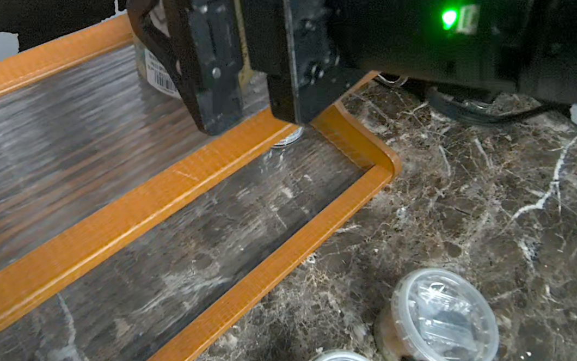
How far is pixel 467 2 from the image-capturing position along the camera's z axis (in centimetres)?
10.2

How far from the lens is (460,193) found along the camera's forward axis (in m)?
0.445

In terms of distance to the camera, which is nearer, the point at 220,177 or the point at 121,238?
the point at 121,238

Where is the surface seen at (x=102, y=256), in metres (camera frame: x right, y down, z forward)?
(-0.087, 0.033, 0.158)

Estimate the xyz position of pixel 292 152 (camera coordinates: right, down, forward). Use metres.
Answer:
(0.000, -0.031, 0.422)

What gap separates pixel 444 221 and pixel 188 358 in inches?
11.45

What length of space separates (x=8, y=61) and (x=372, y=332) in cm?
33.6

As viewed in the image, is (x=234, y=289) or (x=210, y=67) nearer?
(x=210, y=67)

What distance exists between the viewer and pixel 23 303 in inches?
5.36

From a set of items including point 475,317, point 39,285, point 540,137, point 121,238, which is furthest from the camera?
point 540,137

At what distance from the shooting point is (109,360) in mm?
266

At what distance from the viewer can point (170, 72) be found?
152 millimetres

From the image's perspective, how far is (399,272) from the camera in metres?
0.374

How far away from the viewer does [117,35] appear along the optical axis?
0.761 ft

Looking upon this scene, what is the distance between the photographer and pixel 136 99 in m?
0.214

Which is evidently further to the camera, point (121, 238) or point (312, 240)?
point (312, 240)

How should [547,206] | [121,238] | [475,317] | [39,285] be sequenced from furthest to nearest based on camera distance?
[547,206] → [475,317] → [121,238] → [39,285]

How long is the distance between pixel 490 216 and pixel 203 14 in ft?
1.346

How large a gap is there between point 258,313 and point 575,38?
27.7 cm

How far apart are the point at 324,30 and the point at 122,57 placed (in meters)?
0.163

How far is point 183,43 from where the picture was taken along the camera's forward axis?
0.117 metres

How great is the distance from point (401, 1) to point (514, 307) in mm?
356

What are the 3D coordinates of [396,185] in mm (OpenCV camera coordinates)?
(112, 5, 431)
